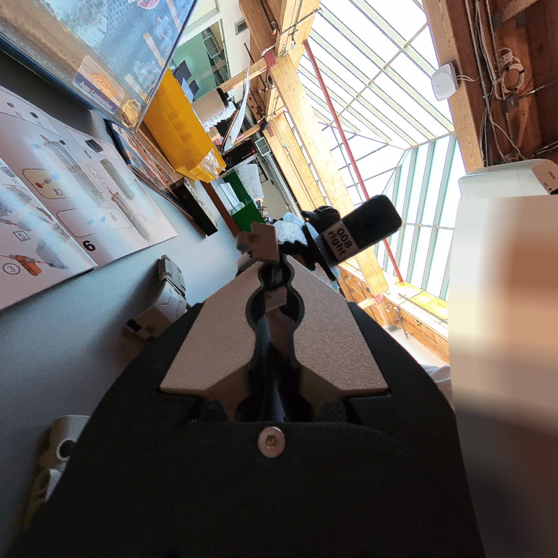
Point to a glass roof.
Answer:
(377,99)

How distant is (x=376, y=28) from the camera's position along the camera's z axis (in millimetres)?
4699

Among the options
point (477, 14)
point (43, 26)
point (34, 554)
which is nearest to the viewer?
point (34, 554)

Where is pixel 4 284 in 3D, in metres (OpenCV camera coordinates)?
(-0.106, 0.002, 0.091)

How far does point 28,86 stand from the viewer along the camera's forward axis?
7.59 inches

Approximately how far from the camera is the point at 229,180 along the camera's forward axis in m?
1.700

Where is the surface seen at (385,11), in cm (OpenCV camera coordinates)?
(197.6, -498.2, 435.5)

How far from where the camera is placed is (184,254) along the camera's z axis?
313 mm

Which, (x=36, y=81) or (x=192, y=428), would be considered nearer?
(x=192, y=428)

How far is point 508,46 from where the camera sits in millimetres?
1965

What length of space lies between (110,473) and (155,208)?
0.310 m

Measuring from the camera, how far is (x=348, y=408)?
61mm

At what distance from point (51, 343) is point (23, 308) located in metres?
0.020

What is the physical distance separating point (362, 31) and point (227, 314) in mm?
7382

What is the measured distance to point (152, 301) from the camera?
19.4 cm

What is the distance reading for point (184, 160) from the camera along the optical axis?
0.510 metres

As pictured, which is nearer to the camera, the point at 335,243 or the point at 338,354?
the point at 338,354

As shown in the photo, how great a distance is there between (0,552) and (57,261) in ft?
0.332
